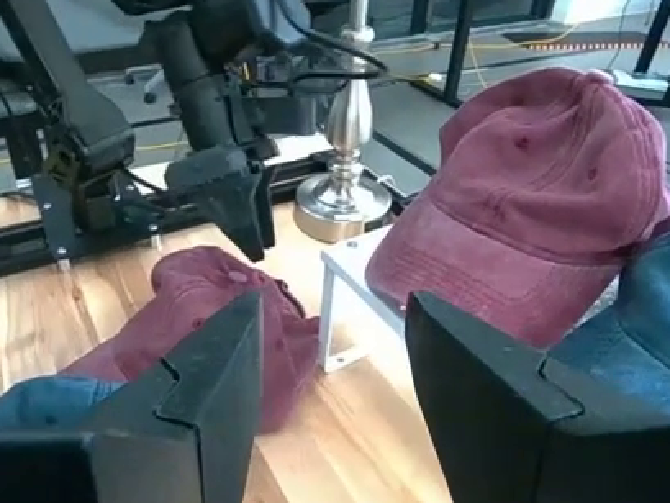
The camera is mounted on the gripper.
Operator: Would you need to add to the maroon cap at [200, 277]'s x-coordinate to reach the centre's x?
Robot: Yes.
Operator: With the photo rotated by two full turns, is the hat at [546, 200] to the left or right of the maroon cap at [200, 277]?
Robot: Right.
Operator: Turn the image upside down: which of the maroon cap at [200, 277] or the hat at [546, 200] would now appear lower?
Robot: The hat.
